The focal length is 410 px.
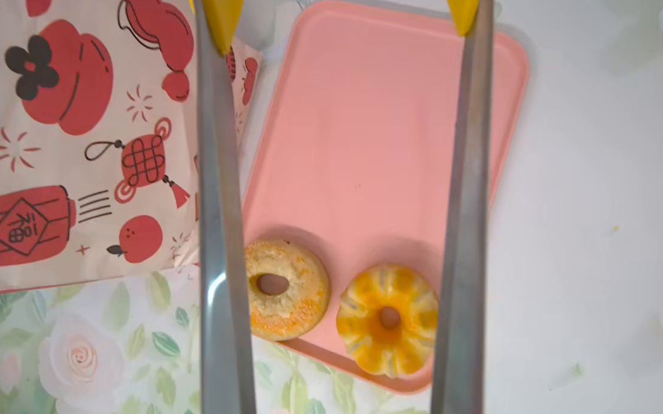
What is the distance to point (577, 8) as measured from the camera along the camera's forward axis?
1.175 feet

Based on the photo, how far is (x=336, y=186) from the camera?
0.376m

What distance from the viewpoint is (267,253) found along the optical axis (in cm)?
35.5

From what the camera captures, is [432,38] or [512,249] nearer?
[512,249]

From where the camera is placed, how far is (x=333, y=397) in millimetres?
364

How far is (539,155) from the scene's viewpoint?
0.349m

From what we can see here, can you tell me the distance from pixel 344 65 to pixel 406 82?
0.061 meters

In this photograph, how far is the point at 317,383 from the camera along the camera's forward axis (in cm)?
36.9

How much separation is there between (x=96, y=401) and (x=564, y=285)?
1.552ft

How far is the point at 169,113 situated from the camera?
0.300 meters

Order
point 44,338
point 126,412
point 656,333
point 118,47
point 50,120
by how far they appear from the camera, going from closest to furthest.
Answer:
point 50,120, point 118,47, point 656,333, point 126,412, point 44,338

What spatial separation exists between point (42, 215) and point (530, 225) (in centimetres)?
35.3

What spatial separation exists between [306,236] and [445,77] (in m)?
0.184

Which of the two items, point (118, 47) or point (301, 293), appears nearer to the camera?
point (118, 47)

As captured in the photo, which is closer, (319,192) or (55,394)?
(319,192)

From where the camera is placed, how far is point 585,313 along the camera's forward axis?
12.87 inches

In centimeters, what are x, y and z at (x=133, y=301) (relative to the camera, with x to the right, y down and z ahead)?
(-20.8, 9.4, 42.4)

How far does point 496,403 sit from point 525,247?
0.127 meters

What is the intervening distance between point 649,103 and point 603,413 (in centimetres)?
24.0

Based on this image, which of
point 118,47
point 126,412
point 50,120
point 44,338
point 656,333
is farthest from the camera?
point 44,338

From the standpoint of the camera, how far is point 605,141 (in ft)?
1.113

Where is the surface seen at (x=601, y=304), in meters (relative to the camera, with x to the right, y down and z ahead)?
(0.223, 0.076, 0.325)

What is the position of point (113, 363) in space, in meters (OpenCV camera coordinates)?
(-0.230, 0.155, 0.422)
